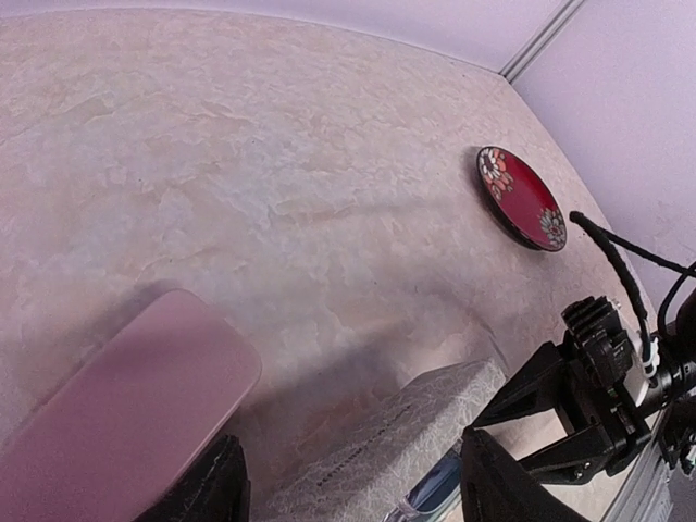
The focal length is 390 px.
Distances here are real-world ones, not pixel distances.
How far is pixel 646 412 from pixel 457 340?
0.527ft

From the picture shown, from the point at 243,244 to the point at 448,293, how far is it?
0.573 feet

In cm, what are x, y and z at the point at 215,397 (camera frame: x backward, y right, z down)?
(-17.0, -6.4, 6.5)

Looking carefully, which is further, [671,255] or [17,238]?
[671,255]

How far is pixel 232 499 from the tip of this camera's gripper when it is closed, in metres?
0.04

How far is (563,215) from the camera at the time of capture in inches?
20.22

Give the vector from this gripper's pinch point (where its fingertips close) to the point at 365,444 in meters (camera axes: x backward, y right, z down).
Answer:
(-0.071, 0.007, 0.034)

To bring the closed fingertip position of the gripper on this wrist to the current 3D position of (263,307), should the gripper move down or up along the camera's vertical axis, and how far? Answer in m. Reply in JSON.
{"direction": "up", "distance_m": 0.022}

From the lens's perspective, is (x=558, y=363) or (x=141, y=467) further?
(x=558, y=363)

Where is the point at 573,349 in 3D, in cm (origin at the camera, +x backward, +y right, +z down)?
(-23.4, 15.8, 6.2)

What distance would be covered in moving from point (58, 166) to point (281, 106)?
21.1cm

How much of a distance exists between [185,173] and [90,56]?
0.601 feet

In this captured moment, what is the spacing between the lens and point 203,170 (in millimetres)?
271

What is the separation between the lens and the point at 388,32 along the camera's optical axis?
0.57 m

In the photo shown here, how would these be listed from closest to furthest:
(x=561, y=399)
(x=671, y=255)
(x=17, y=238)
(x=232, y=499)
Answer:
(x=232, y=499) → (x=17, y=238) → (x=561, y=399) → (x=671, y=255)

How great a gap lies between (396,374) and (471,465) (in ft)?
0.58

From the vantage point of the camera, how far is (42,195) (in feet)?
0.66

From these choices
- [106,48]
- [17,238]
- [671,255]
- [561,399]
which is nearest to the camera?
[17,238]

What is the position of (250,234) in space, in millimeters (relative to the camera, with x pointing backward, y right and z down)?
(-263, -69, -19)

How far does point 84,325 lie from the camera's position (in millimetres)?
181

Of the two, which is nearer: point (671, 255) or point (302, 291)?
point (302, 291)

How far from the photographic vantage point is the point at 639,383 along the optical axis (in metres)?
0.17

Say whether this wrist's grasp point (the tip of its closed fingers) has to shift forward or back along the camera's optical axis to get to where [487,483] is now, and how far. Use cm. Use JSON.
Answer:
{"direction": "back", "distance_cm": 2.0}

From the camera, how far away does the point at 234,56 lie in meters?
0.36

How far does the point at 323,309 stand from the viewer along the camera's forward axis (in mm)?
259

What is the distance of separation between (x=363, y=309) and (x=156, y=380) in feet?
0.51

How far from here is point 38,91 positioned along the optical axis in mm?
231
